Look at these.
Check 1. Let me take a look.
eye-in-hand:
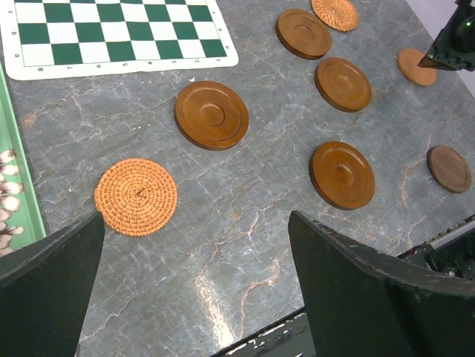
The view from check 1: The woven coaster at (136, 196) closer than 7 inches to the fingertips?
No
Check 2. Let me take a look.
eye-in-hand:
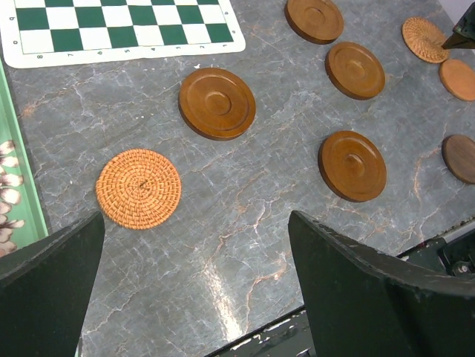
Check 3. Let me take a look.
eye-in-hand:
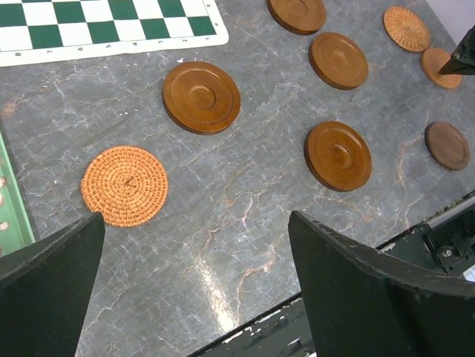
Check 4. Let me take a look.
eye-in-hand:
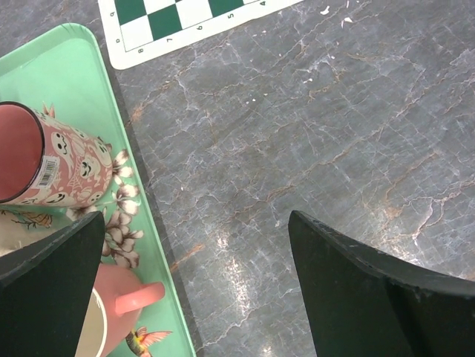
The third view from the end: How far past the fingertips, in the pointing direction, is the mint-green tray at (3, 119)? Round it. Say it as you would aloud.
Eight inches
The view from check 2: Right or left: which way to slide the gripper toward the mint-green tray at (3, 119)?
Left
